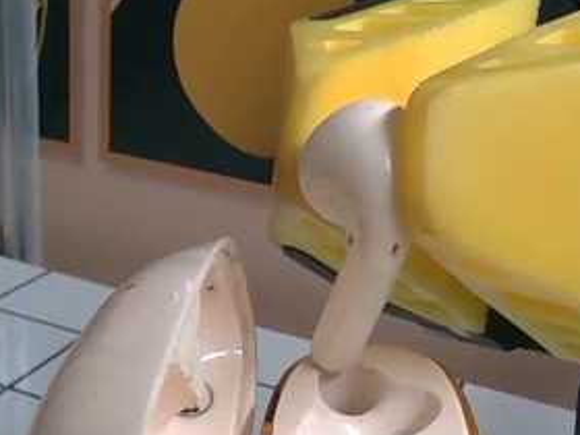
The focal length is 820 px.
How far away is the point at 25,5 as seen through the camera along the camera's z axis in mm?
791

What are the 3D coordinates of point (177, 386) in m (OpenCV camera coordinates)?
(-0.011, 0.016, 0.077)

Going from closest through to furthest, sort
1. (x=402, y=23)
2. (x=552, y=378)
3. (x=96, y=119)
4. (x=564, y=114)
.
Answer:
(x=564, y=114)
(x=402, y=23)
(x=552, y=378)
(x=96, y=119)

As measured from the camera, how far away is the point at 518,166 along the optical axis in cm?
8.4

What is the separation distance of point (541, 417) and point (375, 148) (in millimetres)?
596

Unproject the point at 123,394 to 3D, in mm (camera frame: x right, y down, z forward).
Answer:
(-13, 14, 64)

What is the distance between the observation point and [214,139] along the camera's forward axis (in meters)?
0.772

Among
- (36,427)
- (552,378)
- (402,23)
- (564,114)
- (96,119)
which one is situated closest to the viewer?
(36,427)

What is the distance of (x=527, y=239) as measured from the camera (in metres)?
0.086

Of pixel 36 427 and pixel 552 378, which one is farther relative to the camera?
pixel 552 378

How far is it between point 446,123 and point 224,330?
0.114 ft

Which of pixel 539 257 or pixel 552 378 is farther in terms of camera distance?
pixel 552 378

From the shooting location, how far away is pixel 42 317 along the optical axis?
696mm

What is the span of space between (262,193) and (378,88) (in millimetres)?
667

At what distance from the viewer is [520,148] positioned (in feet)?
0.276

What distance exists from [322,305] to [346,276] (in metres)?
0.684

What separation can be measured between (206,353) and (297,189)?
0.073 ft

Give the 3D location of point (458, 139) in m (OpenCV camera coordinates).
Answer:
(0.017, -0.008, 0.083)

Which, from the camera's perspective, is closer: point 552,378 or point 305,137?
point 305,137

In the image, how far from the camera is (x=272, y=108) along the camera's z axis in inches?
29.32

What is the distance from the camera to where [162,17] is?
0.761 meters

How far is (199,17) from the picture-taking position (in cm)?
74.9
